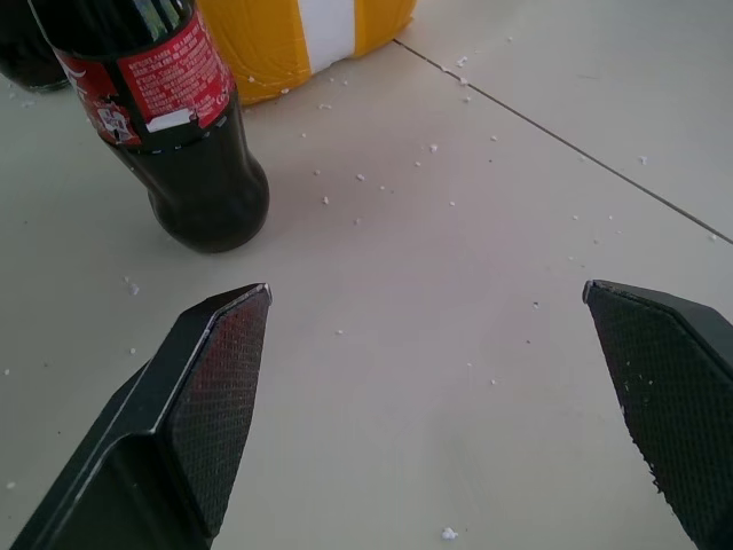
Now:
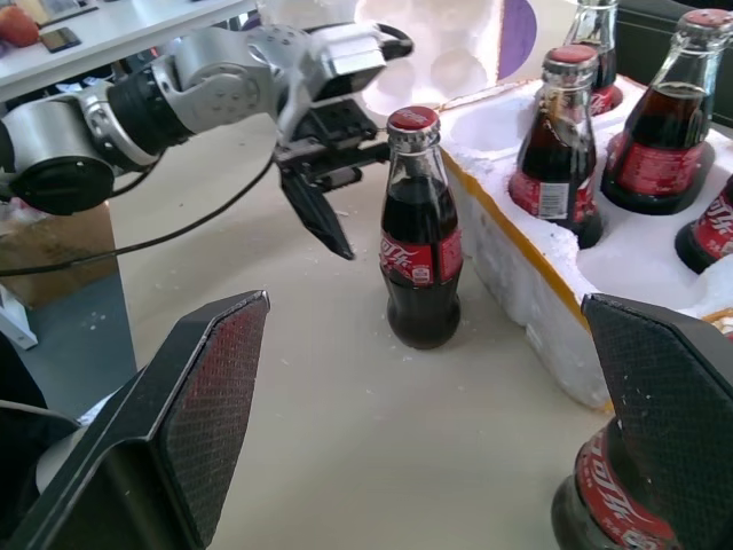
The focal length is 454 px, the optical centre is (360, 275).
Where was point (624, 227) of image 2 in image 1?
out of view
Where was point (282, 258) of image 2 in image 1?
out of view
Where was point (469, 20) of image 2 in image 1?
out of view
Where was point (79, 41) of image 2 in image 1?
out of view
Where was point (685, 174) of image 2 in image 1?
out of view
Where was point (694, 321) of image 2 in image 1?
on the gripper
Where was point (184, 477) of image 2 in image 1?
on the gripper
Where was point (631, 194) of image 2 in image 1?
out of view
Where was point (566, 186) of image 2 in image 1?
out of view
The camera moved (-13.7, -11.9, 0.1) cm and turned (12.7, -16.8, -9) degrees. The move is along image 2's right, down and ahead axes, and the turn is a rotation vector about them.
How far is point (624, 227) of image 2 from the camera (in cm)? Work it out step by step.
Same point in image 1: out of view, so can't triangulate
Depth ≈ 31.0 cm
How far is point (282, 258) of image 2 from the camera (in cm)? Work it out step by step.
Same point in image 1: out of view, so can't triangulate
Depth ≈ 43.0 cm
